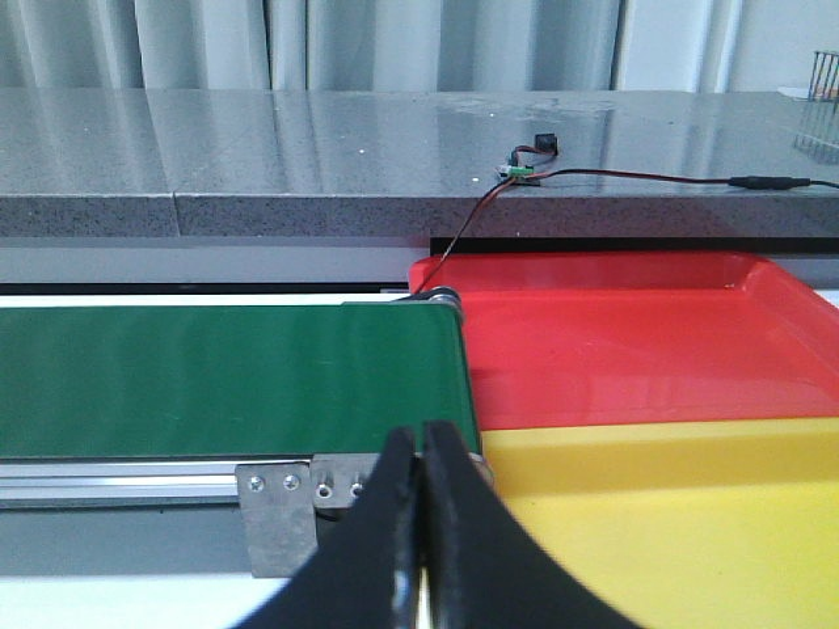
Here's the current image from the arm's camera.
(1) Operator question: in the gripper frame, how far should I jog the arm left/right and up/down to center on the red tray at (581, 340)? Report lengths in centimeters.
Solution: The in-plane displacement from the gripper axis to the red tray at (581, 340) amounts to 12.7 centimeters to the right and 14.2 centimeters down.
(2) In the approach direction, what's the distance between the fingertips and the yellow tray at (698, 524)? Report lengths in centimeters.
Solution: Roughly 18.1 centimeters ahead of the tips.
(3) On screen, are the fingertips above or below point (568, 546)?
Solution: The fingertips appear above point (568, 546) in the image.
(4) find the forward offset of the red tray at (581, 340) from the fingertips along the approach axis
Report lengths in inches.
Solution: 14.9 inches or so.
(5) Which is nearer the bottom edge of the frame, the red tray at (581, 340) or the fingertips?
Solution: The fingertips are nearer the bottom of the frame than the red tray at (581, 340).
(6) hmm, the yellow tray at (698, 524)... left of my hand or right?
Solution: Right, that's it.
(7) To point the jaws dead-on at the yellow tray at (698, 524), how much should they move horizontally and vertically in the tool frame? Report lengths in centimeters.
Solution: It's 14.4 centimeters to the right and 16.0 centimeters down in the gripper's frame.
